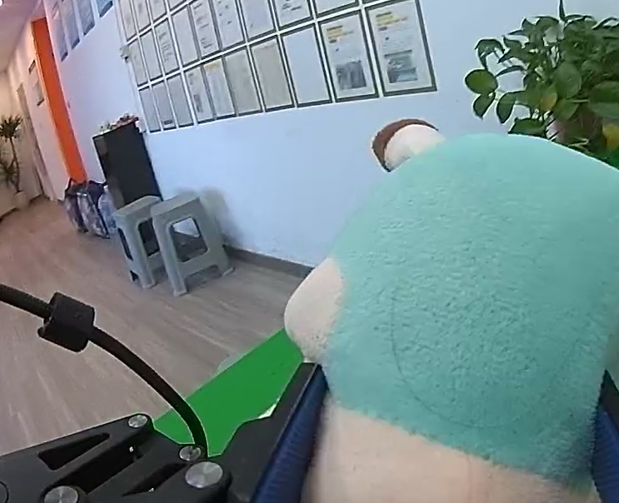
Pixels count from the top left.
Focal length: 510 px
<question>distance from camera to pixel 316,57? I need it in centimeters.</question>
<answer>About 193.8 cm.</answer>
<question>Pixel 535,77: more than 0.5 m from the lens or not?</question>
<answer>Yes.</answer>
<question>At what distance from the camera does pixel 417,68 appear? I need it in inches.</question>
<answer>About 62.4 in.</answer>
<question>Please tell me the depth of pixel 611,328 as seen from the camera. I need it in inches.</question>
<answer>3.8 in or so.</answer>
